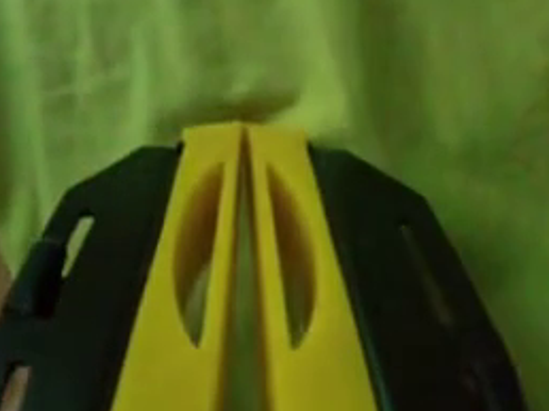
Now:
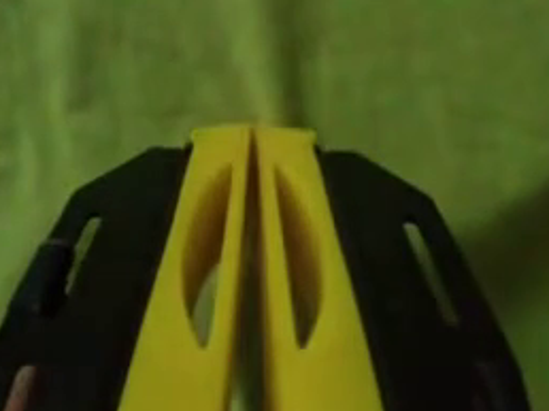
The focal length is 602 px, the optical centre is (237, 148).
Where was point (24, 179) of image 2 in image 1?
[138, 86]
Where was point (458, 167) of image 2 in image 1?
out of view
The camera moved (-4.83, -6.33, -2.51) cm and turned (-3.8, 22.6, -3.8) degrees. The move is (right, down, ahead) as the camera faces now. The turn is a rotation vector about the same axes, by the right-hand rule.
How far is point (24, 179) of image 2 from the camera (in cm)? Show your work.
Match in image 1: (138, 86)
Lens distortion: too large to triangulate
Depth by eye ≈ 24.9 cm
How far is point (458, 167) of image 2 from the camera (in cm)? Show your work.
Match in image 1: out of view, so can't triangulate
Depth by eye ≈ 21.7 cm
